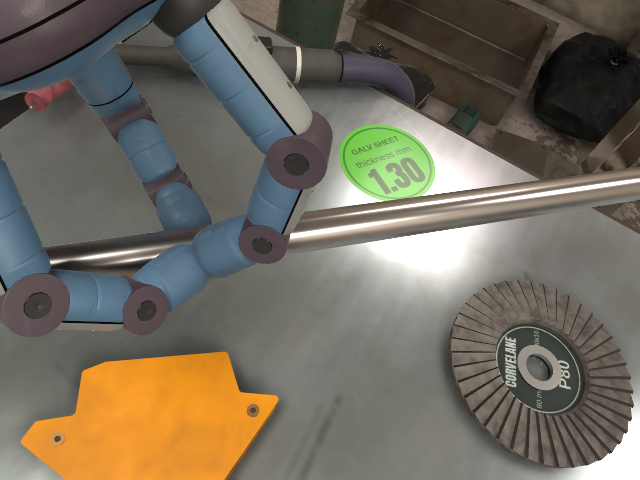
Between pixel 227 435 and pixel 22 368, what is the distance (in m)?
0.105

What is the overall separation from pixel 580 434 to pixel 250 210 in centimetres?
22.3

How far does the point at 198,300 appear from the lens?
0.293m

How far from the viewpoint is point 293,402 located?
27.3 centimetres

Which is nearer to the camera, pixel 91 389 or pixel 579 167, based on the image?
pixel 91 389

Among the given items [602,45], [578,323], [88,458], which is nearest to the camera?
[88,458]

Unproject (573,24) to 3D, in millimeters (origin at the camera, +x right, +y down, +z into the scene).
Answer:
(991, -842, 2112)

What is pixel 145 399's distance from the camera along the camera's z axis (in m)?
0.247

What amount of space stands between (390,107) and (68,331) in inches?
10.32

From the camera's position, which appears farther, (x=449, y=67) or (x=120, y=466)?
(x=449, y=67)

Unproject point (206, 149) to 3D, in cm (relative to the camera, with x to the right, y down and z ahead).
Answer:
(-7.3, -5.8, 34.8)

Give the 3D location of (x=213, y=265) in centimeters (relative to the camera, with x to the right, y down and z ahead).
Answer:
(-3.6, 0.9, 18.1)

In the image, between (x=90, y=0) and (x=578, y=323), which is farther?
(x=578, y=323)

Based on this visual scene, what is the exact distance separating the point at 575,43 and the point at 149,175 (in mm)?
1904

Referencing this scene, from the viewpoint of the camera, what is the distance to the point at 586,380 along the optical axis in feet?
0.991

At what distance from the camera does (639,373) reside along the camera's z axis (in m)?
0.317

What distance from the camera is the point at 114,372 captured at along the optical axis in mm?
251

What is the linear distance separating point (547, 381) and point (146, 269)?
230mm

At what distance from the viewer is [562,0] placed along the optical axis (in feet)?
6.877

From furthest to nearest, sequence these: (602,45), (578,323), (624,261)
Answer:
(602,45), (624,261), (578,323)

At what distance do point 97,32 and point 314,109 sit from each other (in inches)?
11.00

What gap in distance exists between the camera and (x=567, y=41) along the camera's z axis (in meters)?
1.799

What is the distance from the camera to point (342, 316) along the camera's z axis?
0.303 m
